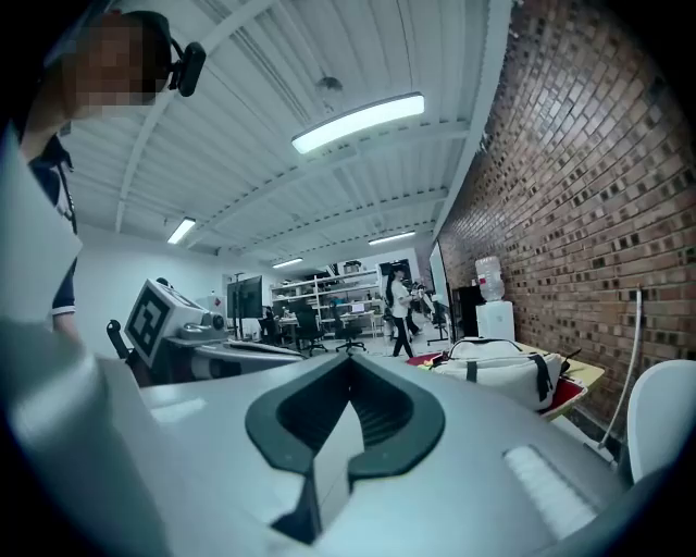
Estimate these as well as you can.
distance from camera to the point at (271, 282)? Approximately 5200 millimetres.
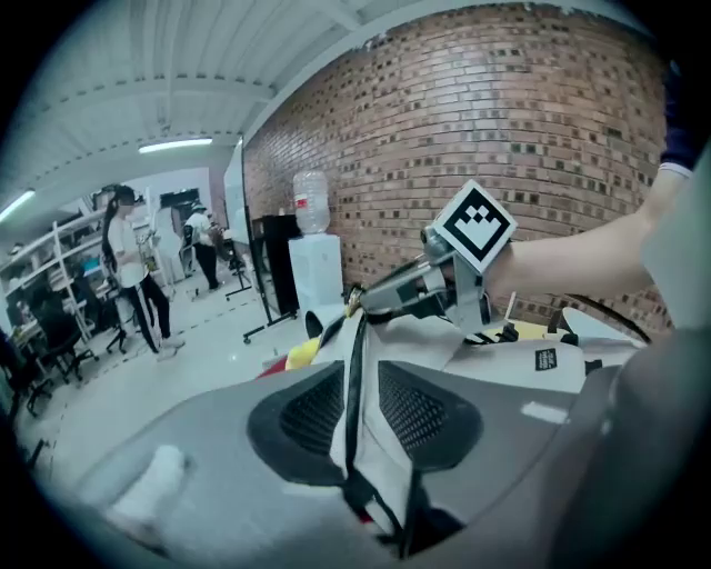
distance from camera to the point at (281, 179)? Approximately 1725 millimetres.
